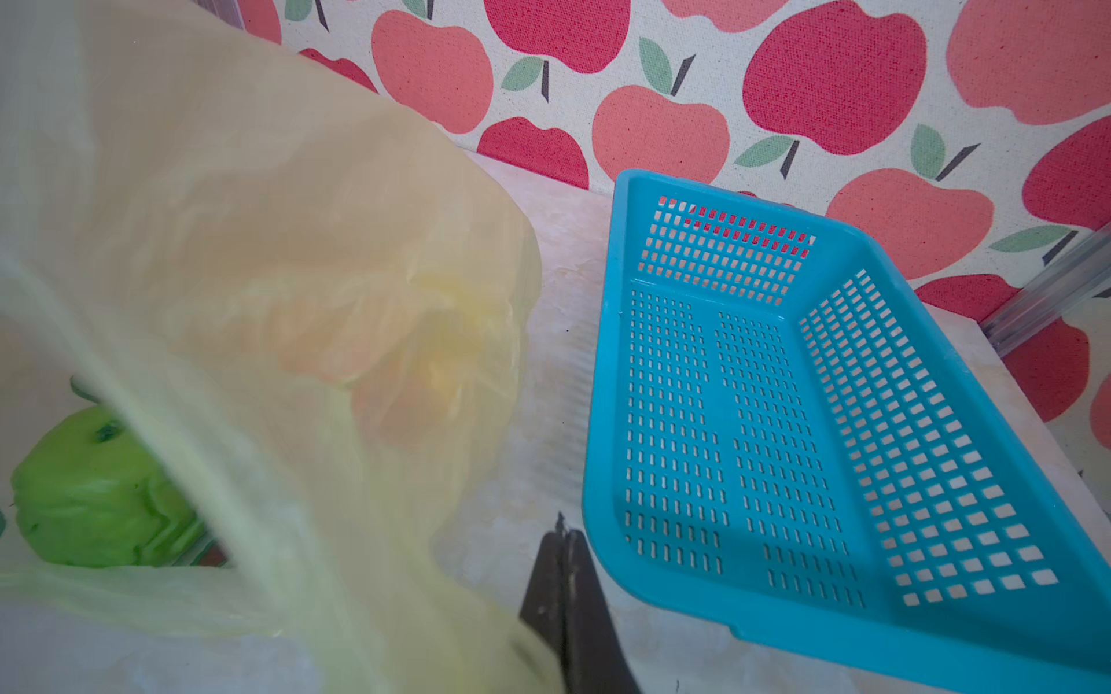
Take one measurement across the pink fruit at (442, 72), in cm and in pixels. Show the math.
Actual span ≈ 18.7 cm
Edges: (372, 30), (491, 101)
Apparent span = sqrt((491 - 372)^2 + (101 - 30)^2) = 139 px
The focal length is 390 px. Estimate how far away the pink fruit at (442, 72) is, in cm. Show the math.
Distance from the camera = focal length * actual span / apparent span = 390 * 18.7 / 139 = 52.5 cm
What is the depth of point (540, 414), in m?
0.310
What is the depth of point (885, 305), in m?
0.333
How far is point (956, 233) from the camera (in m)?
0.503
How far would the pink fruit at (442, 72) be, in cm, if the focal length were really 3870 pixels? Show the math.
Distance from the camera = focal length * actual span / apparent span = 3870 * 18.7 / 139 = 520.6 cm
